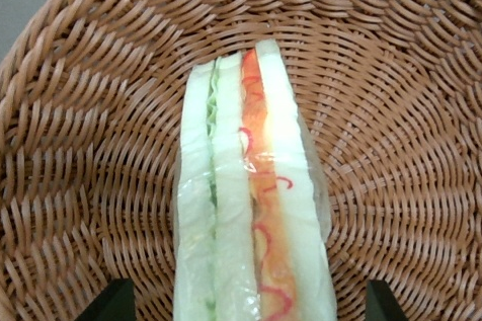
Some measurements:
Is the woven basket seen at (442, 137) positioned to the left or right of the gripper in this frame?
right
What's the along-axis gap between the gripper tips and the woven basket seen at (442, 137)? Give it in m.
about 0.066 meters
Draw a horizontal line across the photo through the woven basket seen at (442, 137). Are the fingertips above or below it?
below
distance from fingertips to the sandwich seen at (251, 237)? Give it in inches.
about 1.9 inches
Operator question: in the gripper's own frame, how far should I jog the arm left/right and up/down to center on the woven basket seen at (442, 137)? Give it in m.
right 0.102 meters / up 0.056 meters
